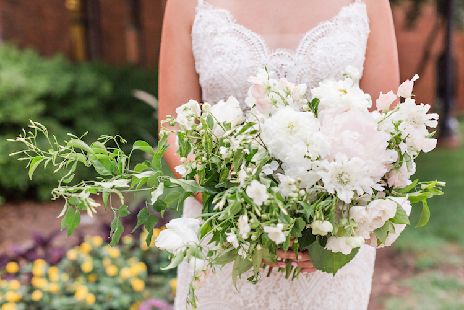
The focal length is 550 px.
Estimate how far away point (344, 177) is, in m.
0.795
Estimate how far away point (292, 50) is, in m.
1.206
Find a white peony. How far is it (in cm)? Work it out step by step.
Pixel: (341, 95)
Opposite edges: (311, 90), (371, 101)
Size in the image = √((371 - 311)² + (101 - 90)²) = 61 px
Actual size ≈ 9.7 cm
Distance from the camera = focal length · actual size / size in the image = 550 · 9.7 / 61 = 87.5 cm
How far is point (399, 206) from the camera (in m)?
0.862
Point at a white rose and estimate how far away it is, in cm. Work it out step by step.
Pixel: (179, 235)
Opposite edges: (156, 247), (199, 223)
Size in the image = √((199 - 156)² + (247 - 223)²) = 49 px
Actual size ≈ 7.1 cm
Distance from the camera = focal length · actual size / size in the image = 550 · 7.1 / 49 = 79.7 cm
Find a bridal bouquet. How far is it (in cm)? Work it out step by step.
Pixel: (267, 175)
Opposite edges: (54, 194), (434, 144)
Size in the image = √((434 - 54)² + (194 - 144)²) = 383 px
Actual size ≈ 58.2 cm
Distance from the camera = focal length · actual size / size in the image = 550 · 58.2 / 383 = 83.6 cm
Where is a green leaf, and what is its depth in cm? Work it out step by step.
Pixel: (328, 258)
Opposite edges: (309, 255), (351, 260)
Size in the image = √((351 - 309)² + (260 - 255)²) = 42 px
Actual size ≈ 6.9 cm
Distance from the camera = focal length · actual size / size in the image = 550 · 6.9 / 42 = 90.4 cm
